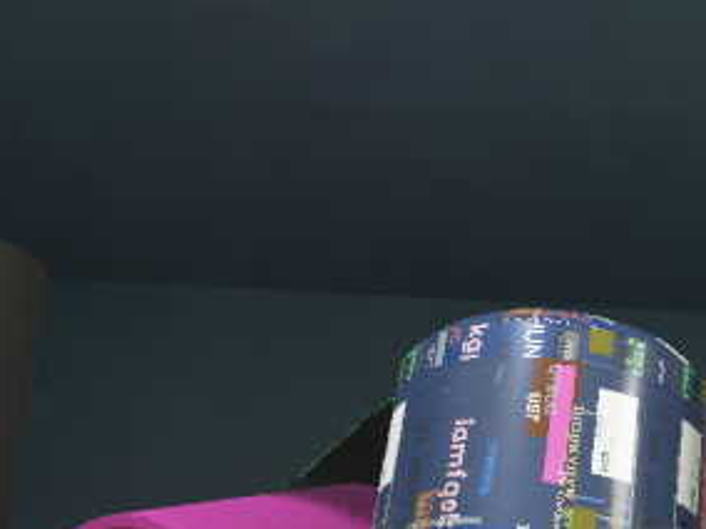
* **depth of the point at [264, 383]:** 482mm
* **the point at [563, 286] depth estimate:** 461mm
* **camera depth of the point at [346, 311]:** 490mm
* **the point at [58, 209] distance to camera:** 478mm
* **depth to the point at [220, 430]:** 476mm
